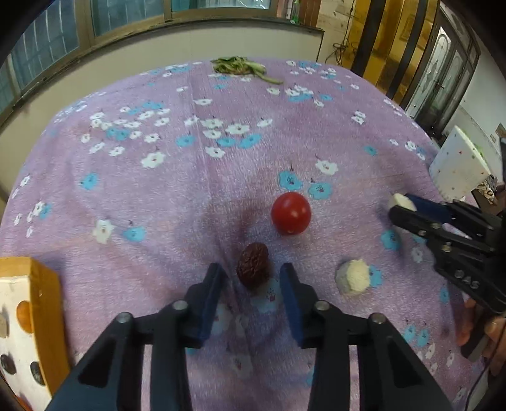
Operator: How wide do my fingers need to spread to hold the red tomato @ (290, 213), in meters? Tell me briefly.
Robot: The red tomato @ (290, 213) has a width of 0.028 meters.
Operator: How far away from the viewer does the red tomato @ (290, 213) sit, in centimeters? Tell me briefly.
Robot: Seen from the camera, the red tomato @ (290, 213) lies at a depth of 12.8 centimeters.
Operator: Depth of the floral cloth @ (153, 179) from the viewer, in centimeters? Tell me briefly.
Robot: From where the picture was taken, the floral cloth @ (153, 179) is about 16.5 centimeters away.
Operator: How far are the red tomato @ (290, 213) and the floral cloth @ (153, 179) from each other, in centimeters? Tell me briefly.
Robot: The red tomato @ (290, 213) and the floral cloth @ (153, 179) sit about 12.8 centimeters from each other.
